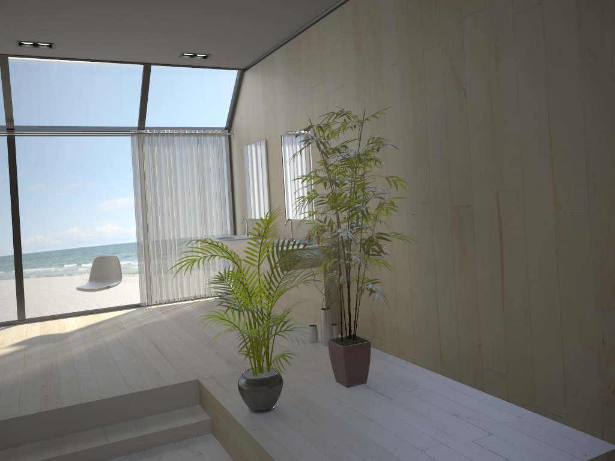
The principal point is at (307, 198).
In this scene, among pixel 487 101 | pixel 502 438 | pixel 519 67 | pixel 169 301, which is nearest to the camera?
pixel 502 438

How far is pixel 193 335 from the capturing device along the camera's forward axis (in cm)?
483

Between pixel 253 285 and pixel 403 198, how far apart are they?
3.95 feet

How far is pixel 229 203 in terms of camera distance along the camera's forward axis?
675cm

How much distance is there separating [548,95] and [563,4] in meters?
0.42

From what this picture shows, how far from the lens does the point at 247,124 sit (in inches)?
249

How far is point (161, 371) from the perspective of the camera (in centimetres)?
382

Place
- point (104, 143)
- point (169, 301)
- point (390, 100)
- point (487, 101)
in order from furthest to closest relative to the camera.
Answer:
point (104, 143), point (169, 301), point (390, 100), point (487, 101)

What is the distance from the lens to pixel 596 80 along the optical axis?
2.38 m

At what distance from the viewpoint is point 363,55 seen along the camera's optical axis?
4.04 metres

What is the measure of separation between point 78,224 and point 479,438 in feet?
49.1

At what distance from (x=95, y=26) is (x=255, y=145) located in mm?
2129

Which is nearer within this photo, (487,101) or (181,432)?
(487,101)

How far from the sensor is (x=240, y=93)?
21.2ft

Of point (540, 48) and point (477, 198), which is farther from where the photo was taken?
point (477, 198)

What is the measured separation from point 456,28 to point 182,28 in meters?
2.58

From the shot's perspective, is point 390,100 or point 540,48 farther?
point 390,100

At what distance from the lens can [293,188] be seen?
5.28 meters

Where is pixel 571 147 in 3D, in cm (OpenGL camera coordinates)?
(125, 24, -251)

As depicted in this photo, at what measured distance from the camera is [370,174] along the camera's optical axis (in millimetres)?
4038

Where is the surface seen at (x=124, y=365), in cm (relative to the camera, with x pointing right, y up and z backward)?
(-139, -127, -404)

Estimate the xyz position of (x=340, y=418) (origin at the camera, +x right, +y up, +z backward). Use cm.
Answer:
(18, -118, -284)

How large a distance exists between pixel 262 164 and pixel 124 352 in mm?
2456
